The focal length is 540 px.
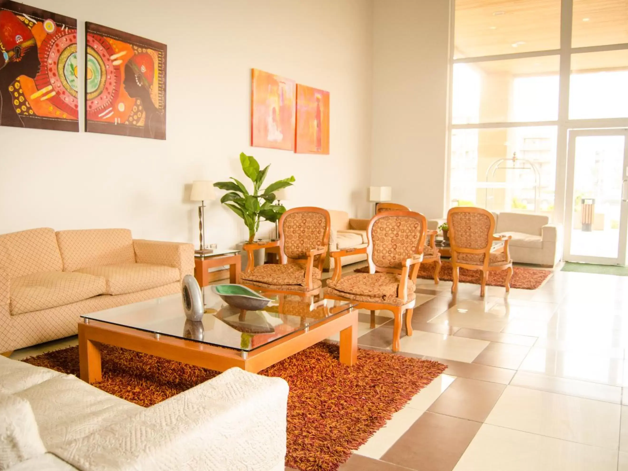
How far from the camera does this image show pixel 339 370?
361cm

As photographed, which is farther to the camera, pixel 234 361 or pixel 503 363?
pixel 503 363

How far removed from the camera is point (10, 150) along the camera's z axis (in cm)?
447

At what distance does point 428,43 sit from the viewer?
1013cm

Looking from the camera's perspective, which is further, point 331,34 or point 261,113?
point 331,34

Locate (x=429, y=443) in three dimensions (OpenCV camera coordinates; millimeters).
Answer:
(561, 1014, 2645)

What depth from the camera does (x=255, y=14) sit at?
7200 mm

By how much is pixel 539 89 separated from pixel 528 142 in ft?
3.04

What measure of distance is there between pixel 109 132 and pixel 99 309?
6.23 ft

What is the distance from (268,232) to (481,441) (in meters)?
5.30

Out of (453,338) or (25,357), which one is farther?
(453,338)

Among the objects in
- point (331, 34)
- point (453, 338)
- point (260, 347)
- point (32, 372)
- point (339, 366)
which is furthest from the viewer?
point (331, 34)

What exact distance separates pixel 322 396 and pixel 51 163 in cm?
332

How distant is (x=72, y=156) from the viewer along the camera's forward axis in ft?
16.3

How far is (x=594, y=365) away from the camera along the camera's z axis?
12.7ft

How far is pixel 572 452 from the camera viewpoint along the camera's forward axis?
258 cm

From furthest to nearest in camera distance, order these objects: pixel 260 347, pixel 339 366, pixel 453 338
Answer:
pixel 453 338 > pixel 339 366 > pixel 260 347

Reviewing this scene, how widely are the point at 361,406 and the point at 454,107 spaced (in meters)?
8.25

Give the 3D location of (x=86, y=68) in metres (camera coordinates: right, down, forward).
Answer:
(-2.14, -1.57, 5.00)

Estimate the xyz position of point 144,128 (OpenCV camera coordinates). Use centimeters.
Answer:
(-179, -113, 565)

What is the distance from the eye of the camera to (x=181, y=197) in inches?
244

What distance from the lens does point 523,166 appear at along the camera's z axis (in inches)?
378

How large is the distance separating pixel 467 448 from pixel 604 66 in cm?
843
